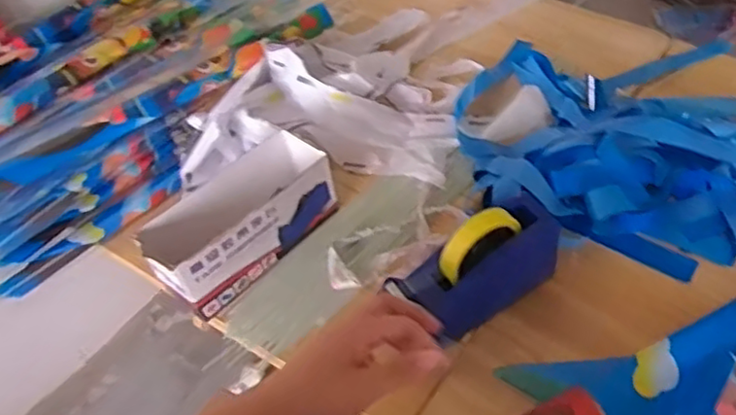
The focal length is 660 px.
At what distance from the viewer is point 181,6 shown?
1021 mm

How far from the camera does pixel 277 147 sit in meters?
0.82

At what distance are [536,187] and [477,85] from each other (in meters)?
0.21

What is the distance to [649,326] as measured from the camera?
28.07 inches

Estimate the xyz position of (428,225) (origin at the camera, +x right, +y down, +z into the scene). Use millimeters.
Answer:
(78, 22, 807)

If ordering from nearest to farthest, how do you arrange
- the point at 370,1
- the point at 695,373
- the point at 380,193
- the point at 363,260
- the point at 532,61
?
the point at 695,373 → the point at 363,260 → the point at 380,193 → the point at 532,61 → the point at 370,1

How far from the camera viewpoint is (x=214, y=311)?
30.45 inches

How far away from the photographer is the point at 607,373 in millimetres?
666

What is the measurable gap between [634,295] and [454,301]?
0.23m

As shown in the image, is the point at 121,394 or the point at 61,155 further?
the point at 121,394

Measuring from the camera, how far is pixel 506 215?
673mm

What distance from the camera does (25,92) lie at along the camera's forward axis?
36.01 inches

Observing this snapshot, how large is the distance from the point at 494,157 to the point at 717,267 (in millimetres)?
305

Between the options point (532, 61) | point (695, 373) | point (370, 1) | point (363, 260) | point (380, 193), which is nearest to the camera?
point (695, 373)

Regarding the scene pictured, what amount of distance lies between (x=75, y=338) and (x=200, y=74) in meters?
0.59

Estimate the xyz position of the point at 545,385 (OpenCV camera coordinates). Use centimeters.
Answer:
(18.8, 18.7, 67.9)

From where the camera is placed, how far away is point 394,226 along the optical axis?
0.81 metres

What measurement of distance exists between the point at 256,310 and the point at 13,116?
40.6cm

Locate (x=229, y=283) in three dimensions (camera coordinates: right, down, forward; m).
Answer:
(-0.149, 0.083, 0.774)

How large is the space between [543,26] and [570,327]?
1.716 ft

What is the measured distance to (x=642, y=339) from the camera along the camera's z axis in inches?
27.86

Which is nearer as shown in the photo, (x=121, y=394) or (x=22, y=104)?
(x=22, y=104)
